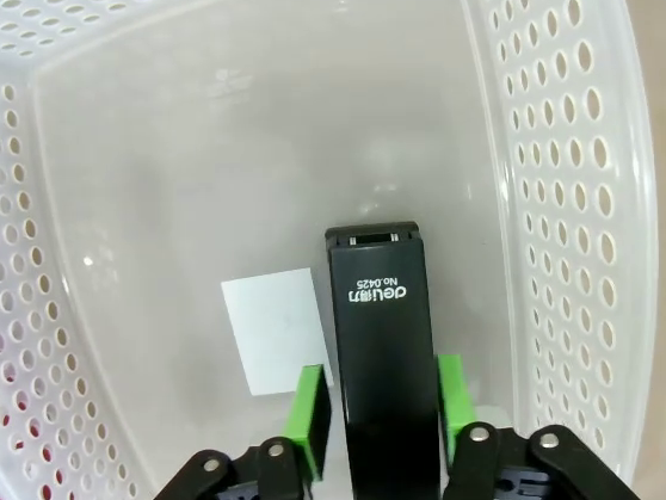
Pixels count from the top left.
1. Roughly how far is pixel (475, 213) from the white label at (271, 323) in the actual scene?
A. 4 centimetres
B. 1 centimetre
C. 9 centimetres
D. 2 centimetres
C
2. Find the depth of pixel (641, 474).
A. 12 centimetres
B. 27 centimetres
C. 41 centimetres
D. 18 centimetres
D
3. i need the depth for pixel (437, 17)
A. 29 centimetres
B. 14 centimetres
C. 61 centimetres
B
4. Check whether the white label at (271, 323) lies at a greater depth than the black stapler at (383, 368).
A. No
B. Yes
B
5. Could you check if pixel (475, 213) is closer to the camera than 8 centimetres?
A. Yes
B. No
B
